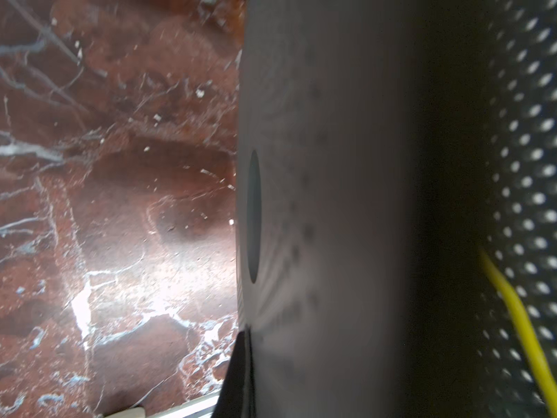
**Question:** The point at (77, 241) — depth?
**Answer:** I'd estimate 0.169 metres.

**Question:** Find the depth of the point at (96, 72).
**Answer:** Roughly 0.161 metres from the viewpoint.

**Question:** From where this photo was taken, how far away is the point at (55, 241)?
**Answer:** About 0.162 metres from the camera.

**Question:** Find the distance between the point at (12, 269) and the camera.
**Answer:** 0.152 metres, roughly.

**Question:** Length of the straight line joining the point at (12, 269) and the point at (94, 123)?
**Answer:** Estimated: 0.114 metres.

